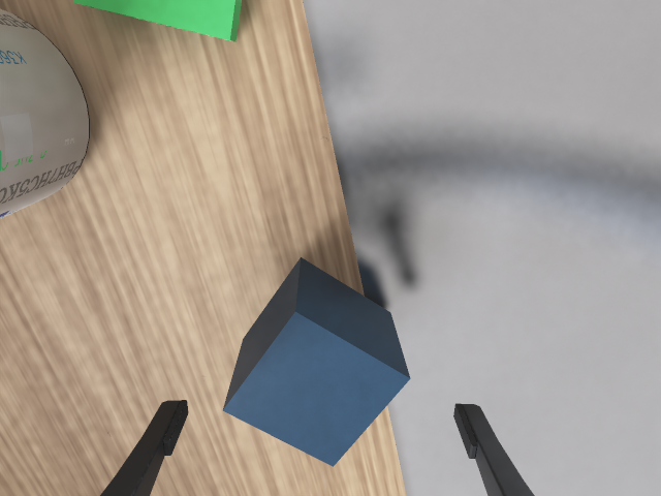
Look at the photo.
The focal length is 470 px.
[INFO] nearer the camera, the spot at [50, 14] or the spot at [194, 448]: the spot at [50, 14]
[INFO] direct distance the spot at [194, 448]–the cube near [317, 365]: 4.2 inches
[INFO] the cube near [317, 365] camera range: 5.9 inches
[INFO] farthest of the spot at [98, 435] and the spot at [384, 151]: the spot at [98, 435]
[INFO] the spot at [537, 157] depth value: 7.0 inches
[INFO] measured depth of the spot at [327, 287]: 6.9 inches
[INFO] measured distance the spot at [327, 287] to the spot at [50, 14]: 5.2 inches
